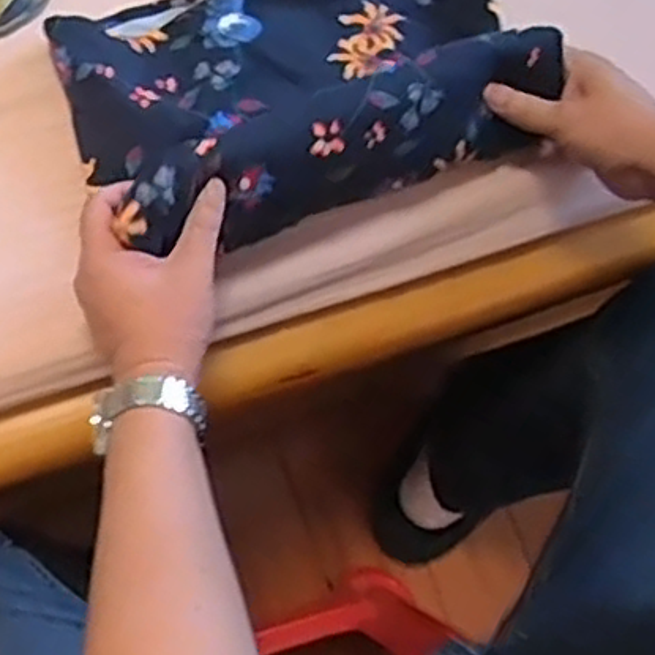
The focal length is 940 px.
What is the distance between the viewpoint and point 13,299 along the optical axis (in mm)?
624

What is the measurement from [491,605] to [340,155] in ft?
2.457

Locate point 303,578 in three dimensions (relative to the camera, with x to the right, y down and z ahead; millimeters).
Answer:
(-34, 275, 1117)

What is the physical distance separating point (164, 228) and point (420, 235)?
21.3cm

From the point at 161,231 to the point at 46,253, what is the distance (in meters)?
0.112

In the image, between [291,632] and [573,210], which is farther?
[291,632]

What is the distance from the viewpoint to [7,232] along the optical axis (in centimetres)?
62.3

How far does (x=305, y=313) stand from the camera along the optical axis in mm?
706

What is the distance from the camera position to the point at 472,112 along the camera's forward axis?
66.2 centimetres

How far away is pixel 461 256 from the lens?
0.723 metres

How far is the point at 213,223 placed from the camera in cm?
57.9

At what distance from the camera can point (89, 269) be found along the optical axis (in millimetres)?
556

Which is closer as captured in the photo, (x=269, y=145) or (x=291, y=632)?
(x=269, y=145)

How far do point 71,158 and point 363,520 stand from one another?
0.649 meters

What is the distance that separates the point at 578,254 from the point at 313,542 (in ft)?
1.757

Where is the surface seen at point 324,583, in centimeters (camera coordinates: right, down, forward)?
(-1.1, 27.4, 110.1)

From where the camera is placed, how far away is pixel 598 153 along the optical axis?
653 mm

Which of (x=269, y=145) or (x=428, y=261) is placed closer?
(x=269, y=145)

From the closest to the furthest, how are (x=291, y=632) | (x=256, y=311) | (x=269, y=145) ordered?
(x=269, y=145)
(x=256, y=311)
(x=291, y=632)

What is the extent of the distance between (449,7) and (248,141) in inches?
9.71

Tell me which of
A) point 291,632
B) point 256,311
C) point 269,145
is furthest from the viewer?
point 291,632

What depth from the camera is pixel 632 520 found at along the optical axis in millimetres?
709

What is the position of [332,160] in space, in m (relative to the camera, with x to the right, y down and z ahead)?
(0.002, -0.109, 0.613)
